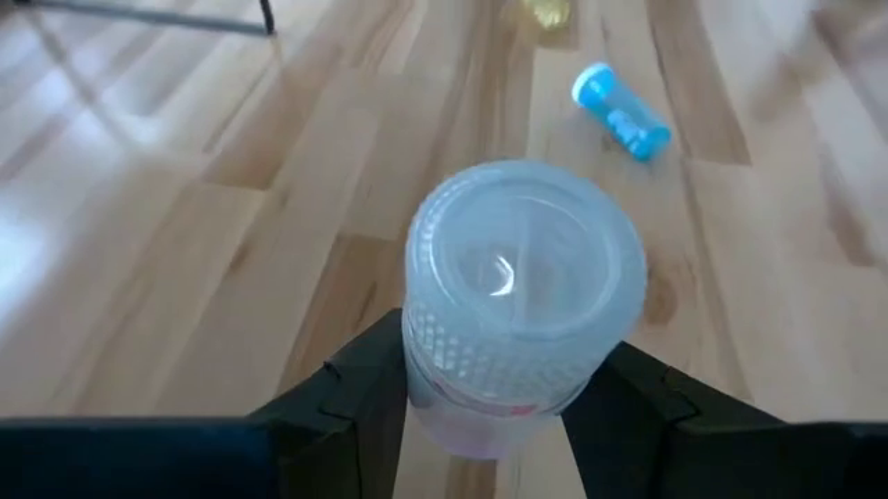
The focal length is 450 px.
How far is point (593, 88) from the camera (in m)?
0.272
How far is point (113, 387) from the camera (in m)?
0.175
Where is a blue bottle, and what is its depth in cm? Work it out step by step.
Pixel: (636, 126)
Edge pixels: (582, 74), (660, 151)
Apparent size = √((660 − 582)² + (151 − 74)²) = 110 px
Actual size ≈ 6.6 cm
Depth = focal length × actual size / apparent size = 450 × 6.6 / 110 = 27.0 cm
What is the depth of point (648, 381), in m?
0.069
